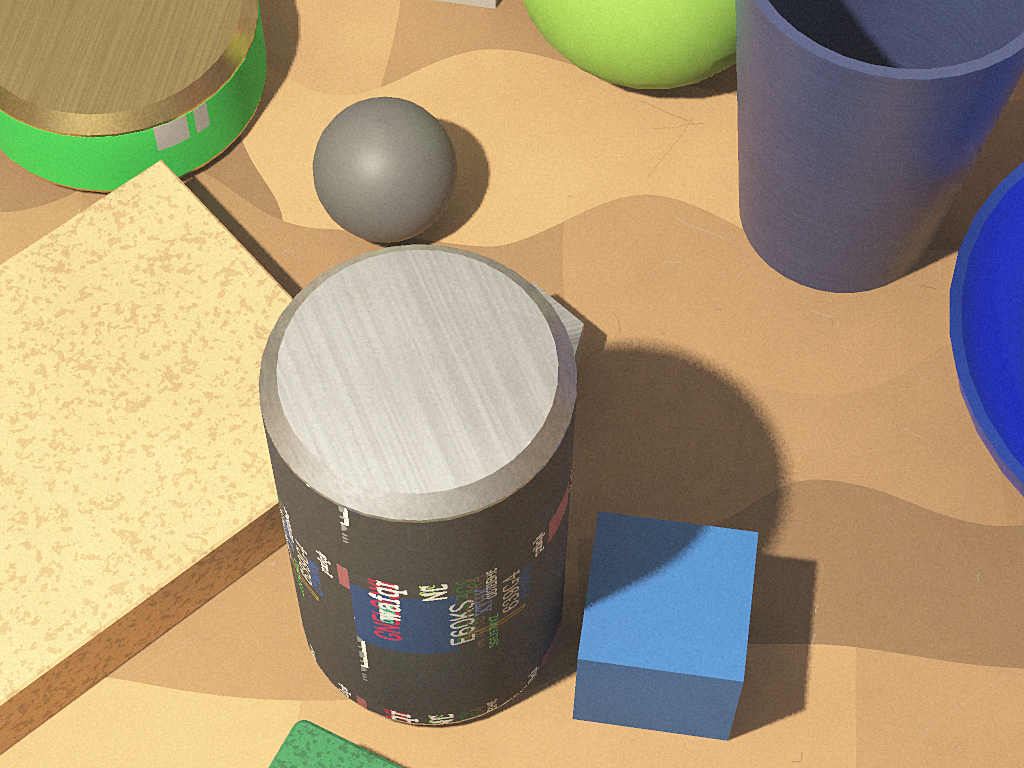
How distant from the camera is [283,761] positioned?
1.616 feet

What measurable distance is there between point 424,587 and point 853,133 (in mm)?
157

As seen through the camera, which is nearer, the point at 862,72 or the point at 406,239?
the point at 862,72

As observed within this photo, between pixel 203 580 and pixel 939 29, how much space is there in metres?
0.24

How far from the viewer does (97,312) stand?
1.848 ft

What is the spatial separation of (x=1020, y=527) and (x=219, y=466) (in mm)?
208

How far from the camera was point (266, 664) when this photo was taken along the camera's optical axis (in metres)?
0.54

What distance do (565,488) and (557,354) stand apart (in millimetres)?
36

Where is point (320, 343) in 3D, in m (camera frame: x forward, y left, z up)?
(0.446, 0.040, 0.008)

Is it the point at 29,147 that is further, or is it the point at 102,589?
the point at 29,147

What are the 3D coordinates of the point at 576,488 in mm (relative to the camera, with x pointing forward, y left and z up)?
(566, -17, -27)

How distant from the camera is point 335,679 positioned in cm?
52.8

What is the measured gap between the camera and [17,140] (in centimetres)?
59.7

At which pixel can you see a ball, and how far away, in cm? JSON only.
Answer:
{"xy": [385, 169], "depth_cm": 57.2}

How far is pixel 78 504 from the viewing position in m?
0.54

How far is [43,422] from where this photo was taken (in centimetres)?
54.7

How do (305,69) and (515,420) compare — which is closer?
(515,420)

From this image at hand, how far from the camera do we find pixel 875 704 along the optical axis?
1.761ft
